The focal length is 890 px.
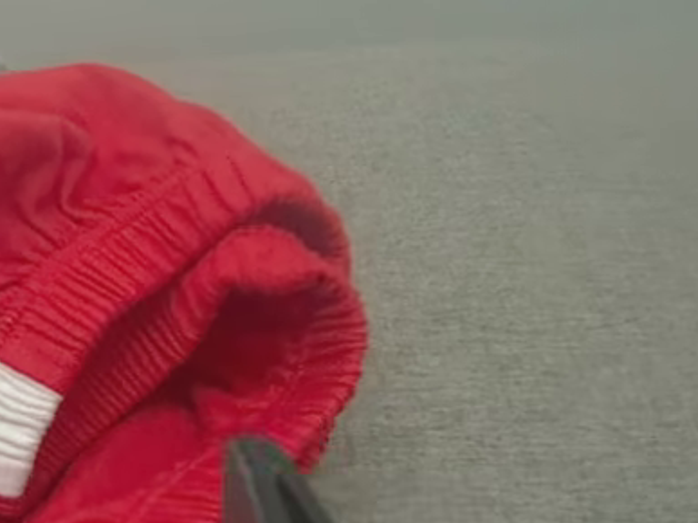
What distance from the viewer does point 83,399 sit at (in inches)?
6.10

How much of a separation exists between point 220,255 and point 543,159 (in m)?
0.164

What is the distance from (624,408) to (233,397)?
9.2 cm

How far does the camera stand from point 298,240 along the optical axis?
0.563 feet

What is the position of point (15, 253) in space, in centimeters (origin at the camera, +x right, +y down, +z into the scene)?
(-5.6, -0.3, 14.9)

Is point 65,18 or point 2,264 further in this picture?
point 65,18

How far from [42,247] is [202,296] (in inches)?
1.17

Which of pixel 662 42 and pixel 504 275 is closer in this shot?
pixel 504 275

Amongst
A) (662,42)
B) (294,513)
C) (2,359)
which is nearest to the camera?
(294,513)

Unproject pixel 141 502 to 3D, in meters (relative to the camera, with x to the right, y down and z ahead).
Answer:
(-0.032, 0.039, 0.140)

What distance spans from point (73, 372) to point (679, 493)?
0.410 feet

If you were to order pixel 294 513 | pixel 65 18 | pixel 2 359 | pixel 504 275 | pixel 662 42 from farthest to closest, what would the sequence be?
pixel 65 18
pixel 662 42
pixel 504 275
pixel 2 359
pixel 294 513

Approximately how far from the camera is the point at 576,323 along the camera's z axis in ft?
0.792

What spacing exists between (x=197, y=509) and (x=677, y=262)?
16.8 centimetres

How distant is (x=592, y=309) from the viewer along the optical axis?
0.247 m

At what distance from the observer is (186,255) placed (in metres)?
0.160

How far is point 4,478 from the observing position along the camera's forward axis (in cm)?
13.9

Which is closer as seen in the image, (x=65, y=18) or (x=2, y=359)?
(x=2, y=359)

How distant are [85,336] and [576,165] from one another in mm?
191

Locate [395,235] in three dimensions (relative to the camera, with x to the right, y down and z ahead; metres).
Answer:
(0.011, -0.007, 0.266)

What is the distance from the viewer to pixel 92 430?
0.515ft

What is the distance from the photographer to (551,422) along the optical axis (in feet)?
0.703

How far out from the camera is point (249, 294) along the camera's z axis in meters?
0.168
